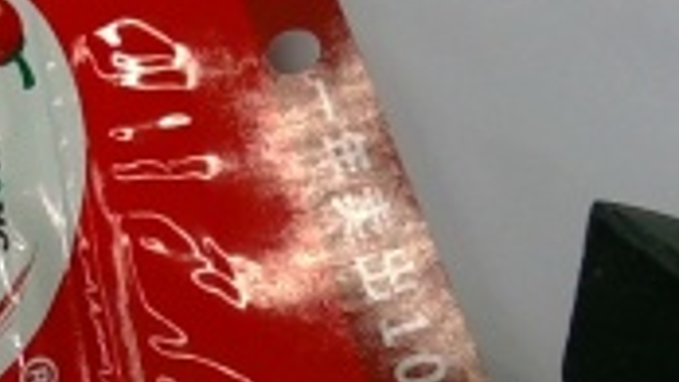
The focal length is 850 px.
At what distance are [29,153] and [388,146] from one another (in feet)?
0.175

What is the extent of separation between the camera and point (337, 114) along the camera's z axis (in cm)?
12.8

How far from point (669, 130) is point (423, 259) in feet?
0.196

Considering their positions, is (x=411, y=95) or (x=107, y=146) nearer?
(x=107, y=146)

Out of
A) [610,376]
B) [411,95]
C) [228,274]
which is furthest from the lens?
[411,95]

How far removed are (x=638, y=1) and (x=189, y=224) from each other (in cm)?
9.5

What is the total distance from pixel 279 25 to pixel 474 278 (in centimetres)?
4.9

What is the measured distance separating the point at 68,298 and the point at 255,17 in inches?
2.11

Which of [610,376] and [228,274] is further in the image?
[228,274]

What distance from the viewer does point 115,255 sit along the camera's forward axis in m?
0.117

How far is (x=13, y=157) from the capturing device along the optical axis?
12.2 cm

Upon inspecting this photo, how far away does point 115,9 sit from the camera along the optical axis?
0.444 ft

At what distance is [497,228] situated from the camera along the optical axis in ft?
0.457

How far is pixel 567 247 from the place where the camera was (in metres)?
0.140

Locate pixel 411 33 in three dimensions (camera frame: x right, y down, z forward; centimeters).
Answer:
(1.2, -2.8, 15.3)

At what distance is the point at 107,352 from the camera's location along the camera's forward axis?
111 millimetres

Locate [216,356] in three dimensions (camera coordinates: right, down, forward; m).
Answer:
(-0.017, 0.022, 0.112)

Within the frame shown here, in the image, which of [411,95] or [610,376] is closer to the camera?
[610,376]

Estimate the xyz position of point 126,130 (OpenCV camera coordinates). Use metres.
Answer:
(-0.033, -0.009, 0.126)

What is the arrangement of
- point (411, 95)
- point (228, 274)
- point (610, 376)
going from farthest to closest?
point (411, 95), point (228, 274), point (610, 376)

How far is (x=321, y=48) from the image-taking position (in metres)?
0.132

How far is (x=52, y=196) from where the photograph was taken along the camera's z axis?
120mm
